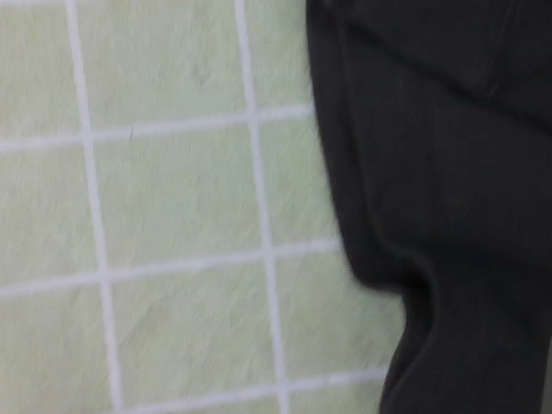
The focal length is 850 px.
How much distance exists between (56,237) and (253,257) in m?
0.06

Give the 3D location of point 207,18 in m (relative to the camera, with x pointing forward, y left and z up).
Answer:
(0.246, 0.020, 0.055)

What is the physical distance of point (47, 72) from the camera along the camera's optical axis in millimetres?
241

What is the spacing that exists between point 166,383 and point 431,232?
8.9 cm

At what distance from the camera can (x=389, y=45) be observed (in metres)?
0.25

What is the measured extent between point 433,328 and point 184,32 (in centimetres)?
11.4

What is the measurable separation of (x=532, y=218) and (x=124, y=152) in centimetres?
12.3

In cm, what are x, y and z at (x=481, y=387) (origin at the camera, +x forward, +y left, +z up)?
(26.0, -6.2, -5.5)

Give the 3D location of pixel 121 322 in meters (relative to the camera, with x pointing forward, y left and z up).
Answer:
(0.247, 0.044, -0.033)

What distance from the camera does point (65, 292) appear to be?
0.24 meters

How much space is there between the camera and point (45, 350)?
245mm

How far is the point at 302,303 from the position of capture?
25.4cm

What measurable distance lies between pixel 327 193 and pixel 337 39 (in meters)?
0.05

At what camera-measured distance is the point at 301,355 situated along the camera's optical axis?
25.4cm

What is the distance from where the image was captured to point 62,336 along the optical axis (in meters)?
0.24

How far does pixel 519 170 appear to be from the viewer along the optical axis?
25.7 centimetres

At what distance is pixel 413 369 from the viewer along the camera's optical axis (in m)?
0.26

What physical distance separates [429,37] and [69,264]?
0.12 metres
